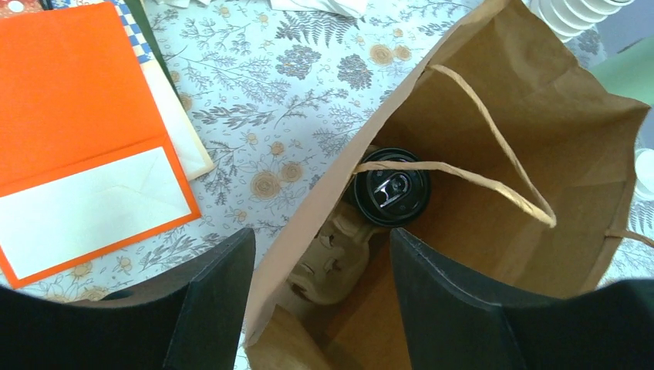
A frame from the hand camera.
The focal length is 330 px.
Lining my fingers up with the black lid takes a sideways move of 69 mm right.
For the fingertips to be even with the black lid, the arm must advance 142 mm.
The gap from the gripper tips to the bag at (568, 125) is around 216 mm.
